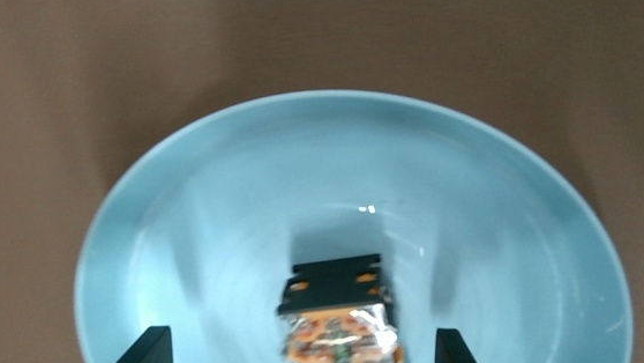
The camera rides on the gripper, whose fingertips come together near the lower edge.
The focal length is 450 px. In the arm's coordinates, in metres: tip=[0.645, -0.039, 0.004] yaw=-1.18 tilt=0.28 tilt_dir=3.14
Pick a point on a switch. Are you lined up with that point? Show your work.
Switch: pixel (339, 346)
Spot straight below the gripper: (304, 353)
Error right in the picture: about 0.015 m
Error up in the picture: about 0.022 m
Picture right, in the arm's axes = (cos(yaw), sin(yaw)) = (cos(-1.18), sin(-1.18)) = (0.381, -0.925)
Picture up, in the arm's axes = (-sin(yaw), cos(yaw)) = (0.925, 0.381)
Move = error right * picture right + error up * picture up = 0.015 * (0.381, -0.925) + 0.022 * (0.925, 0.381) = (0.026, -0.005) m
Target = tip + move = (0.645, -0.039) + (0.026, -0.005) = (0.671, -0.044) m
Distance to move = sqrt(0.026^2 + (-0.005)^2) = 0.026 m
Lined up (within 0.02 m)? 0.026 >= 0.02, so no
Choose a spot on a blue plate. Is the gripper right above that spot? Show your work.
Blue plate: pixel (502, 215)
Spot straight below the gripper: (304, 353)
Error right in the picture: about 0.065 m
Error up in the picture: about 0.056 m
Picture right, in the arm's axes = (cos(yaw), sin(yaw)) = (cos(-1.18), sin(-1.18)) = (0.381, -0.925)
Picture up, in the arm's axes = (-sin(yaw), cos(yaw)) = (0.925, 0.381)
Move = error right * picture right + error up * picture up = 0.065 * (0.381, -0.925) + 0.056 * (0.925, 0.381) = (0.077, -0.039) m
Target = tip + move = (0.645, -0.039) + (0.077, -0.039) = (0.722, -0.078) m
Distance to move = sqrt(0.077^2 + (-0.039)^2) = 0.086 m
Lined up (within 0.02 m)? 0.086 >= 0.02, so no
